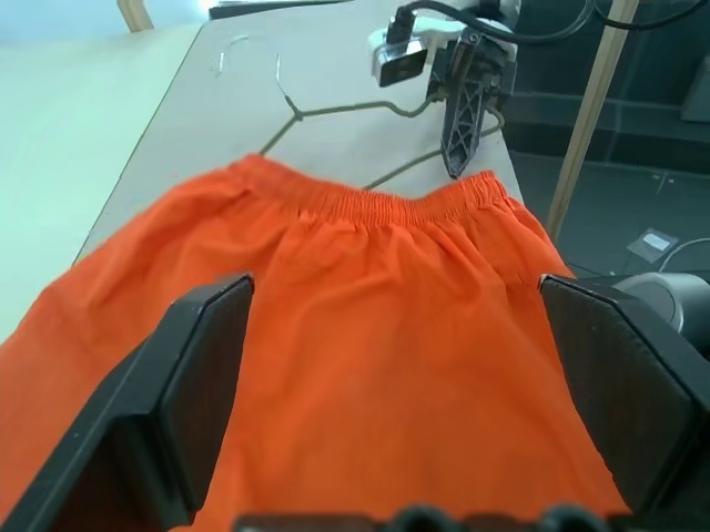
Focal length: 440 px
Point column 347, row 124 — depth in m? Answer: 0.446
How much distance separates the camera from point column 298, row 130 in m? Answer: 0.450
whats closer to the camera point column 193, row 397 or point column 149, row 123 Answer: point column 193, row 397
Determine the distance from point column 347, row 124 to point column 193, row 397. (in m) Answer: 0.412
Point column 123, row 129 vs point column 128, row 296, which is nearer the lens? Answer: point column 128, row 296
Depth estimate for point column 212, row 462, please. (in m) Answer: 0.077
Distance from point column 128, row 296 to point column 298, row 130 in m? Answer: 0.242
